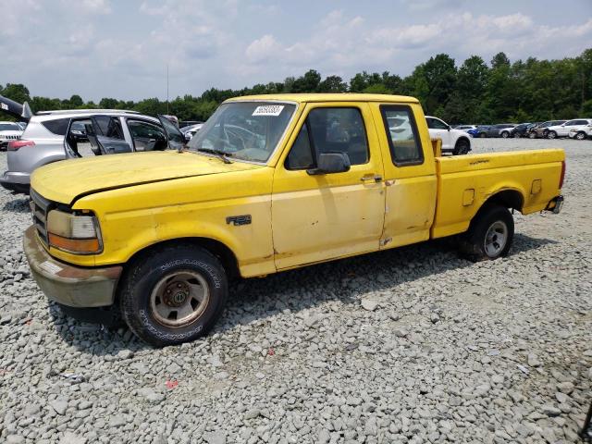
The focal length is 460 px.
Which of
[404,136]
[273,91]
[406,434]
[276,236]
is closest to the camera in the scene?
[406,434]

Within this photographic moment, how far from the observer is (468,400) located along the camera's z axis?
3.18m

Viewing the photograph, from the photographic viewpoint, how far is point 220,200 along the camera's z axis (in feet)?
12.2

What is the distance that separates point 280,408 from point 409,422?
0.85m

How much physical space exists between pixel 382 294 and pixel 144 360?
8.10 ft

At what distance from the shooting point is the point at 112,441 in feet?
9.24

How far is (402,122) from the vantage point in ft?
16.2

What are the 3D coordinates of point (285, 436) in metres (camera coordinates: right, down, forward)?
(-0.07, 1.33, 2.86)

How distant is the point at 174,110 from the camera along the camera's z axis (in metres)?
68.4

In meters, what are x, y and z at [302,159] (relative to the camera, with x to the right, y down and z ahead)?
(0.06, -0.57, 4.16)

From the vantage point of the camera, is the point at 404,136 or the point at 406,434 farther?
the point at 404,136

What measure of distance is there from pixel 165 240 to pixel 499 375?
2777 mm

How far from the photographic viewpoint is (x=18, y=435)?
2832 millimetres

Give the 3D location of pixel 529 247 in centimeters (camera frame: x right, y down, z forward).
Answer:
(332, 36, 653)

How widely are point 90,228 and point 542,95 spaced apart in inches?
3120

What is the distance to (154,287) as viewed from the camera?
3574mm

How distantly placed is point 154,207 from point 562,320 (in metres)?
3.86

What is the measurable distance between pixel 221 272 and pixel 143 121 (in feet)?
19.3

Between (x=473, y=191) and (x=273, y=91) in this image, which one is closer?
(x=473, y=191)

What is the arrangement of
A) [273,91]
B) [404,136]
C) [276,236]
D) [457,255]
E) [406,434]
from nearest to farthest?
[406,434] → [276,236] → [404,136] → [457,255] → [273,91]

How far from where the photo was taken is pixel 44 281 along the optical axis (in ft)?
11.4

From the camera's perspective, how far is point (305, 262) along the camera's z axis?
4293 millimetres

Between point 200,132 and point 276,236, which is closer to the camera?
point 276,236
